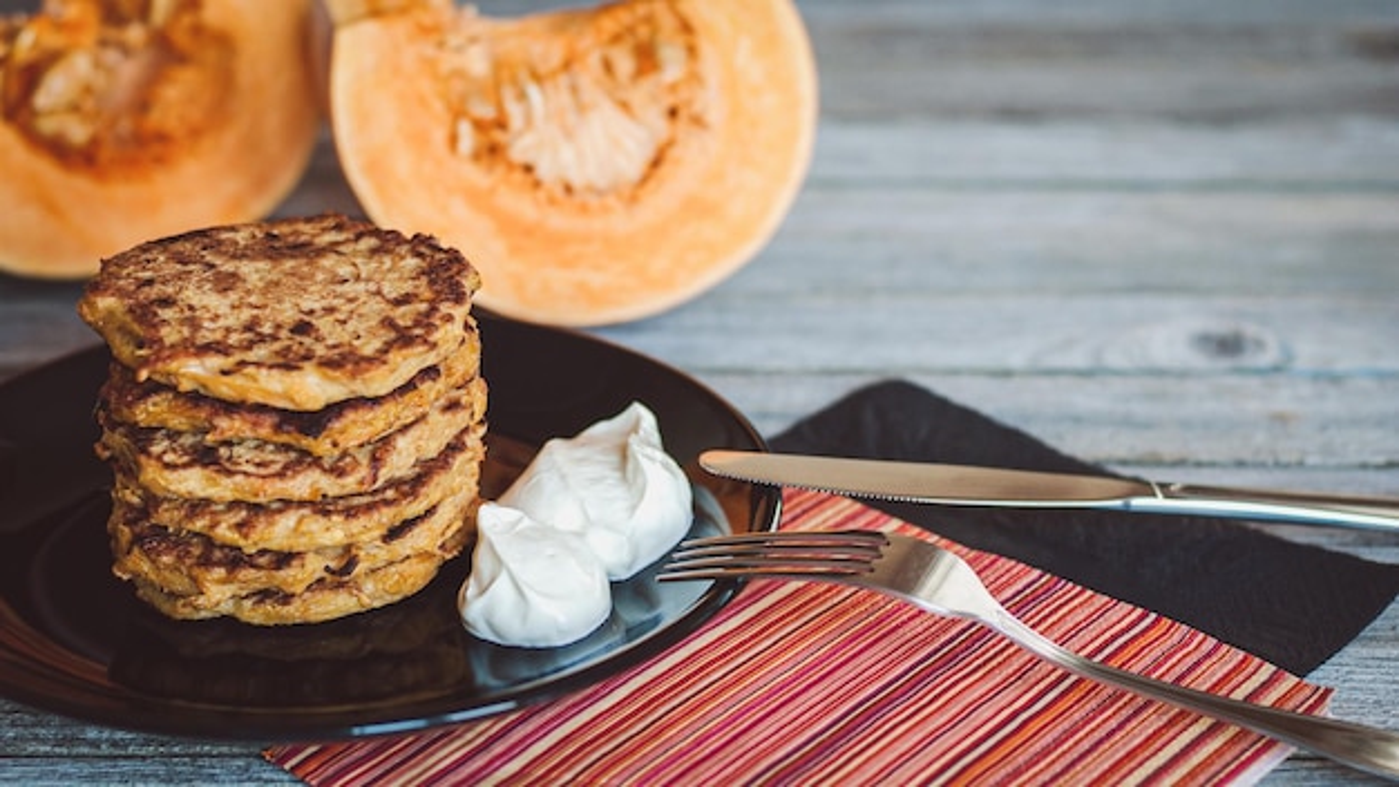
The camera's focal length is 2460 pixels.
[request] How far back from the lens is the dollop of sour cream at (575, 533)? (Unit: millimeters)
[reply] 545 millimeters
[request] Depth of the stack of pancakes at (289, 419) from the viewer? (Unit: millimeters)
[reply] 518 millimeters
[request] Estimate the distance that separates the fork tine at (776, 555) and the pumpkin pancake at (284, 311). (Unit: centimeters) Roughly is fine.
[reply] 12 centimeters
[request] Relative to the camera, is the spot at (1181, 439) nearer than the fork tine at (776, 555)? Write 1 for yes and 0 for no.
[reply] 0
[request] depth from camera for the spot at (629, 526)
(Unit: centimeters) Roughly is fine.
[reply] 55 centimeters
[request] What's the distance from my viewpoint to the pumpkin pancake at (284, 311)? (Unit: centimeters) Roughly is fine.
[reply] 54 centimeters
